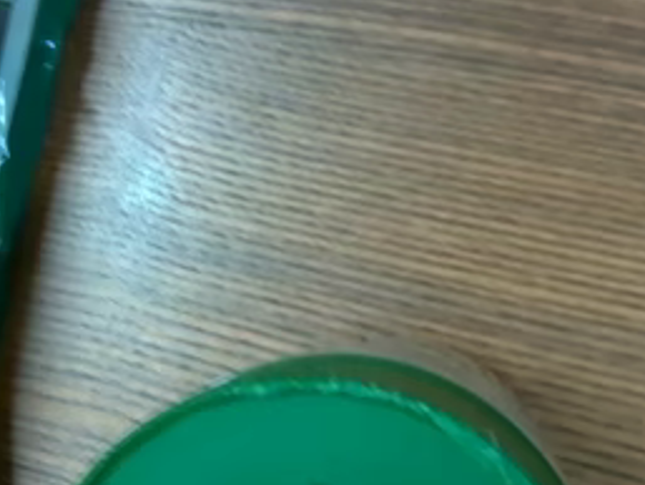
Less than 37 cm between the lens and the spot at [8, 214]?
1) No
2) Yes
2
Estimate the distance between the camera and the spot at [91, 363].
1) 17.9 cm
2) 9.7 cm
1
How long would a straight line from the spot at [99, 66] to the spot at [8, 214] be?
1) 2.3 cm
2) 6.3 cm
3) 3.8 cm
3
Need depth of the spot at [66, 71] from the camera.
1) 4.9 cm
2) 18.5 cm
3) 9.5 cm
2
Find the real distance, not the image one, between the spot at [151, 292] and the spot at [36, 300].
2.7 cm.
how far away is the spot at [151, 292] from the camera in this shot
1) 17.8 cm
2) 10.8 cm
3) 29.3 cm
1
